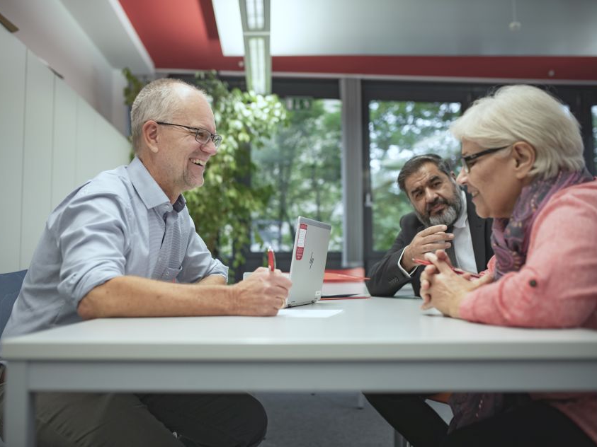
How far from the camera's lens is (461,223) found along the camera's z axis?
8.42 feet

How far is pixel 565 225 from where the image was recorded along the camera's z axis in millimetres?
1019

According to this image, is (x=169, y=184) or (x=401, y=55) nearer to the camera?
(x=169, y=184)

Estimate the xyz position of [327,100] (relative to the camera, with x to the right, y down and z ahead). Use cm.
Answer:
(35, -150, 607)

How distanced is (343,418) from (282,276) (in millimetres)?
2151

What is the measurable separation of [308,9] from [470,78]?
9.39ft

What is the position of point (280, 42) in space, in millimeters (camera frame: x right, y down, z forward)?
(-168, -1720, 4731)

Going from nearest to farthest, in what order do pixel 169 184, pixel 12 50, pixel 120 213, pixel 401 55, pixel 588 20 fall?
pixel 120 213, pixel 169 184, pixel 12 50, pixel 588 20, pixel 401 55

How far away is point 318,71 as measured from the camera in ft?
19.1

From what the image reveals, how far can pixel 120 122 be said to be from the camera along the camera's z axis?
217 inches

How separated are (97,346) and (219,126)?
4115mm

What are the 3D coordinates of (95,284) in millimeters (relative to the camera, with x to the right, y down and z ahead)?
(-479, 145, 1177)

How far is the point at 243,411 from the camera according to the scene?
1.46 meters

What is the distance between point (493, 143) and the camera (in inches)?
50.9

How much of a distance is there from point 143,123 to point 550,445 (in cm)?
155

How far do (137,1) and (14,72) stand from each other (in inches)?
76.3

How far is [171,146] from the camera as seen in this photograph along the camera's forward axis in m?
1.78

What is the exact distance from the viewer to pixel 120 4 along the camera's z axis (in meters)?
4.20

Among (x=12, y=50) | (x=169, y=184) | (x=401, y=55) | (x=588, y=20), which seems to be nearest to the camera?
(x=169, y=184)

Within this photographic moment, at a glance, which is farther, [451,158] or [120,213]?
[451,158]

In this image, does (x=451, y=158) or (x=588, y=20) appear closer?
(x=588, y=20)

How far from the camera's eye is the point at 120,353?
0.85 meters

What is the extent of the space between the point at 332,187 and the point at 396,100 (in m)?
1.37
